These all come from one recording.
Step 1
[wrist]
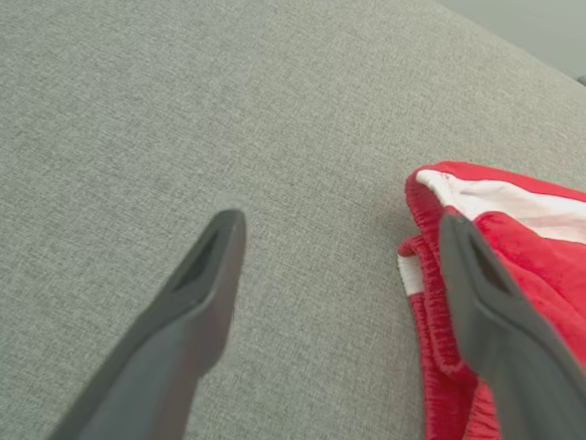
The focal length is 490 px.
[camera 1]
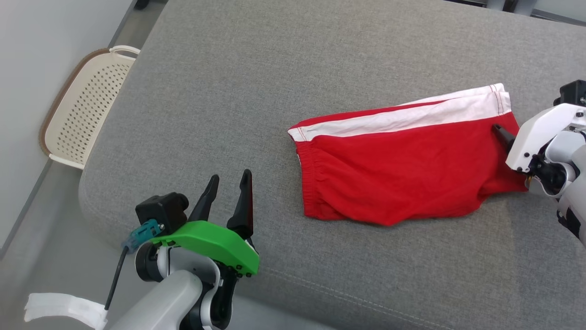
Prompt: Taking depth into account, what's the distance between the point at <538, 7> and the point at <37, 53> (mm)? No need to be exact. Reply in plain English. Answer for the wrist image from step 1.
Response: The actual distance between the point at <538, 7> and the point at <37, 53> is close to 727 mm.

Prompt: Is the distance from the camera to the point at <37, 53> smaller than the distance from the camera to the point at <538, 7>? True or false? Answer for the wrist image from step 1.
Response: true

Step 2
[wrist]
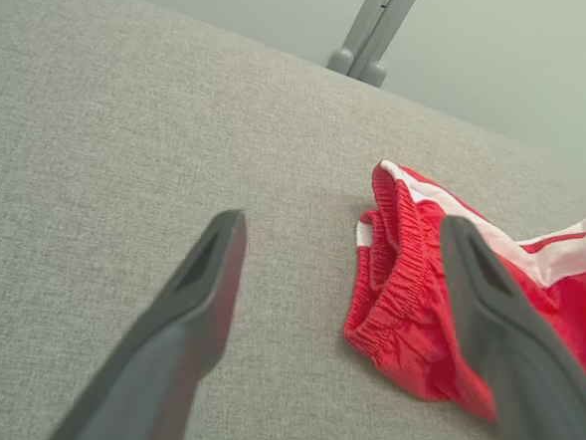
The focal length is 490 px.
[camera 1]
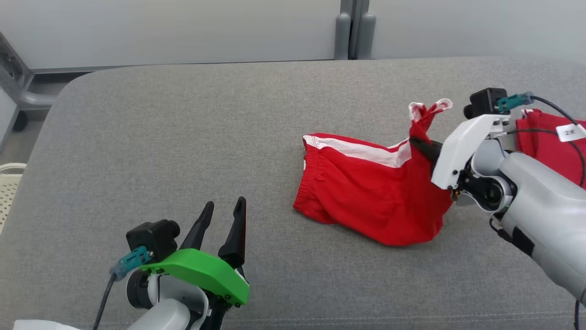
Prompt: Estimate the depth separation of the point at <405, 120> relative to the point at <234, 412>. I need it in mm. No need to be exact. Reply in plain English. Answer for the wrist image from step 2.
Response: The depth gap between the point at <234, 412> and the farther point at <405, 120> is 245 mm.

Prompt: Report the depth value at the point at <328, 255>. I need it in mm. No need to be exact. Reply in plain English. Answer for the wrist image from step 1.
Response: Measured from the camera, the point at <328, 255> is 230 mm away.

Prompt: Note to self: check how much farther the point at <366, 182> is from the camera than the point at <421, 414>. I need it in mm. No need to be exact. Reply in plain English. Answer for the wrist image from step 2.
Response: The front-to-back separation from the point at <421, 414> back to the point at <366, 182> is 107 mm.

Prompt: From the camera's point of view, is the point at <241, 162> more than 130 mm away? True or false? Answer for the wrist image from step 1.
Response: true

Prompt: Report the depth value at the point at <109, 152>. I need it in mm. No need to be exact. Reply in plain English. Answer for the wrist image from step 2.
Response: From the lens, the point at <109, 152> is about 291 mm away.

